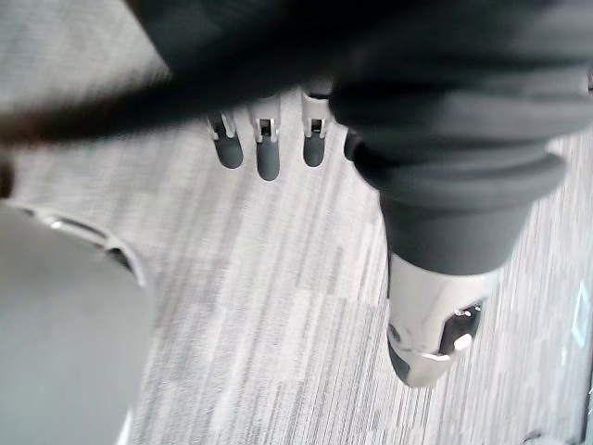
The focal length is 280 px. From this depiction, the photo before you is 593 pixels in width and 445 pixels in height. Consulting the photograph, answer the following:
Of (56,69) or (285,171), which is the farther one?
(285,171)

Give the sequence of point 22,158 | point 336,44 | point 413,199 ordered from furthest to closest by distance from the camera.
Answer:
point 22,158, point 336,44, point 413,199

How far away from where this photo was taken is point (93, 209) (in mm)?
453

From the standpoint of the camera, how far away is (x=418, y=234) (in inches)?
3.89

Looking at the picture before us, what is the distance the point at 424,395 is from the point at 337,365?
49.6 cm

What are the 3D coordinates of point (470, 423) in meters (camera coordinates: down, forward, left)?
(0.876, 1.268, -0.758)

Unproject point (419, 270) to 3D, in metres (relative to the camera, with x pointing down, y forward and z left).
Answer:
(0.015, 0.107, -0.044)

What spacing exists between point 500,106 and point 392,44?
0.046 meters

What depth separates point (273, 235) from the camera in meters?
0.649

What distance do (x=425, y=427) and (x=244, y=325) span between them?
0.897m

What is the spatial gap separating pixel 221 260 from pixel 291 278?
0.182m

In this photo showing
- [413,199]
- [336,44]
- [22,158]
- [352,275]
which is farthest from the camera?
[352,275]

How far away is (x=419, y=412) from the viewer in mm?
1016

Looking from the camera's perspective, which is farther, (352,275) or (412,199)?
(352,275)

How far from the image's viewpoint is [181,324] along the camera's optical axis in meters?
0.537

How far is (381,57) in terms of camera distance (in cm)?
10.9

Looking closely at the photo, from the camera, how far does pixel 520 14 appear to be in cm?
9.0

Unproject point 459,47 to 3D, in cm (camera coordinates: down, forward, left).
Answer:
(-6.5, 10.0, -5.6)

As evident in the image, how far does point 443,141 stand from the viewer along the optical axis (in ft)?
0.262

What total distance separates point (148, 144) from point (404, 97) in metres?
0.506

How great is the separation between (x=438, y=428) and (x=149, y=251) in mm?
1250

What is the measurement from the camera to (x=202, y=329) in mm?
562
